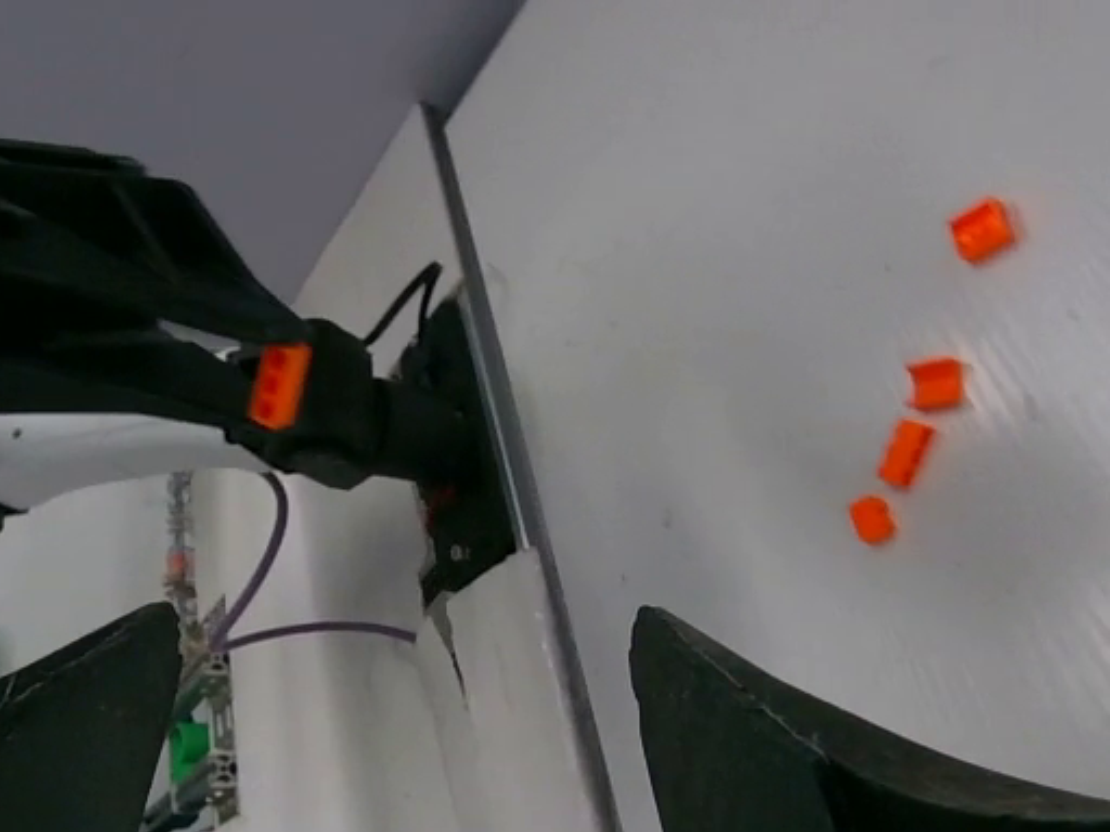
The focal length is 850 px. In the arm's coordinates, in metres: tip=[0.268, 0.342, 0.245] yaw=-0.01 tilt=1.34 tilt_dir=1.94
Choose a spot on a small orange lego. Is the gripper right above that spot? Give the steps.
Small orange lego: at (909, 443)
Going straight down, the gripper lands at: (1047, 670)
Offset right in the image ≈ -0.029 m
Offset up in the image ≈ 0.085 m
Image right, in the arm's axes = (cos(yaw), sin(yaw)) = (cos(-0.01), sin(-0.01)) = (1.000, -0.010)
Image up, in the arm's axes = (-sin(yaw), cos(yaw)) = (0.010, 1.000)
Move = offset right × image right + offset up × image up = -0.029 × (1.000, -0.010) + 0.085 × (0.010, 1.000) = (-0.028, 0.085) m
New position = tip + move = (0.268, 0.342) + (-0.028, 0.085) = (0.240, 0.427) m
Length of the move = √((-0.028)² + 0.085²) = 0.089 m
Lined up (within 0.02 m)? 0.089 ≥ 0.02, so no
